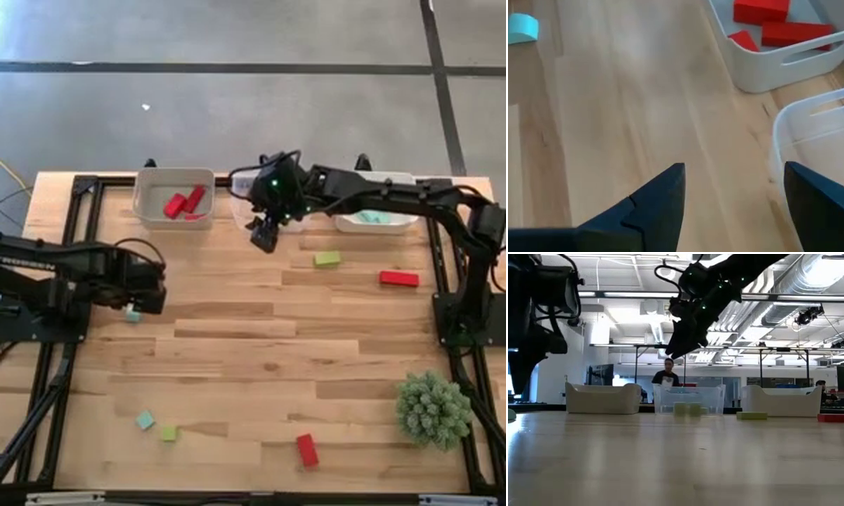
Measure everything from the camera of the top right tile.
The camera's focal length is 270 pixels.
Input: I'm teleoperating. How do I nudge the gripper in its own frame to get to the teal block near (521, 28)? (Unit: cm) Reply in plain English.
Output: About 23.7 cm to the left, 5.5 cm up and 23.5 cm forward.
